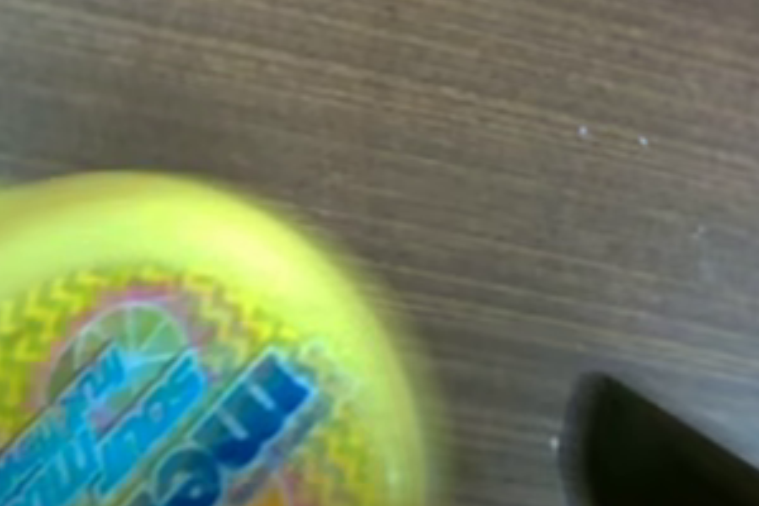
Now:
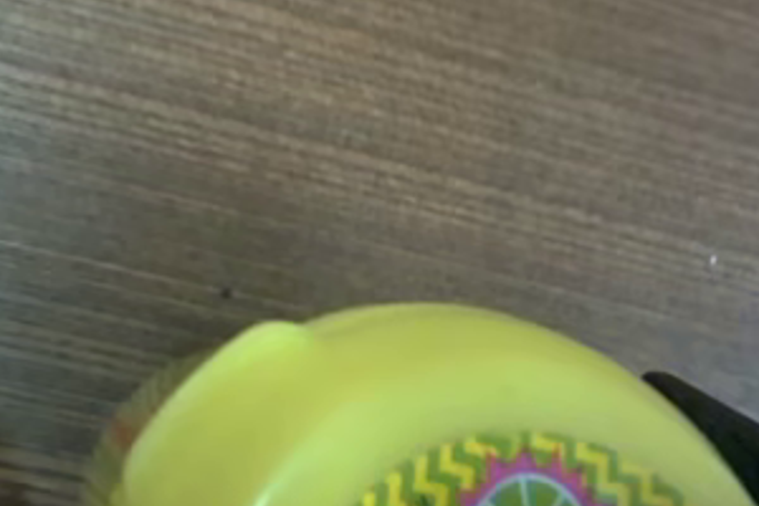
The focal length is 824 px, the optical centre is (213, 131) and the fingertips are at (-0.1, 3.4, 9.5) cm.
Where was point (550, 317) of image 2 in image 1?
[426, 187]
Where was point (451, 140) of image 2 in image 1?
[331, 28]
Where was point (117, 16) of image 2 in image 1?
out of view
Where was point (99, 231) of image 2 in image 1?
out of view
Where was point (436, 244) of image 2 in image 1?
[316, 124]
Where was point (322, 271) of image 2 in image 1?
[206, 153]
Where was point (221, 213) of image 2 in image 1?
[108, 104]
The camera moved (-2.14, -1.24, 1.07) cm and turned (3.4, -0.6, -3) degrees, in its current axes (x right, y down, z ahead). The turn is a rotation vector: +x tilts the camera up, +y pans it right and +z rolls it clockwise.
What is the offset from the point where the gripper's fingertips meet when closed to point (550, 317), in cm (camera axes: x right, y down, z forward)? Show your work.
In image 1: (426, 187)
Lens distortion: small
Corrected for the turn = (426, 187) rotated by (-3.4, 0.6, 3) degrees = (432, 248)
Parallax in x = 432 - 550 = -118 px
Pixels from centre = 432 - 213 = 219 px
Depth = (focal length · move right - pixels from centre · move ahead) / parallax = (824 · (-2.14) - 219 · 1.07) / (-118) = (-1763.36 - 234.33) / (-118) = -1997.69 / (-118) = 16.9 cm
Right of the camera = (x - centre x) · depth / focal length = (550 - 213) · 16.9 / 824 = 6.9 cm
Down from the camera = (y - centre y) · depth / focal length = (317 - 131) · 16.9 / 824 = 3.8 cm
Offset = (right, down, depth) - fingertips = (6.9, 3.8, 16.9) - (-0.1, 3.4, 9.5) = (7.0, 0.4, 7.4) cm
Would closing now pinch that exact spot? no
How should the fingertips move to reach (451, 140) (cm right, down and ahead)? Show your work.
In image 1: (331, 28)
Lens distortion: small
Corrected for the turn = (331, 28) rotated by (-3.4, 0.6, 3) degrees = (343, 84)
Parallax in x = 343 - 451 = -108 px
Pixels from centre = 343 - 213 = 130 px
Depth = (focal length · move right - pixels from centre · move ahead) / parallax = (824 · (-2.14) - 130 · 1.07) / (-108) = (-1763.36 - 139.1) / (-108) = -1902.46 / (-108) = 17.6 cm
Right of the camera = (x - centre x) · depth / focal length = (451 - 213) · 17.6 / 824 = 5.1 cm
Down from the camera = (y - centre y) · depth / focal length = (140 - 131) · 17.6 / 824 = 0.2 cm
Offset = (right, down, depth) - fingertips = (5.1, 0.2, 17.6) - (-0.1, 3.4, 9.5) = (5.2, -3.2, 8.1) cm
Would closing now pinch that exact spot? no
